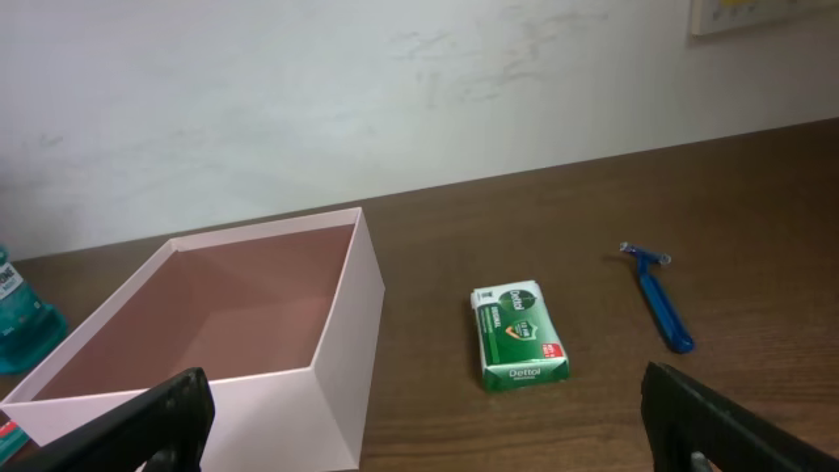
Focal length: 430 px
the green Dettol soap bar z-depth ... 11.3 inches
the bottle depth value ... 17.5 inches
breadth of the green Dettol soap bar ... 2.0 inches
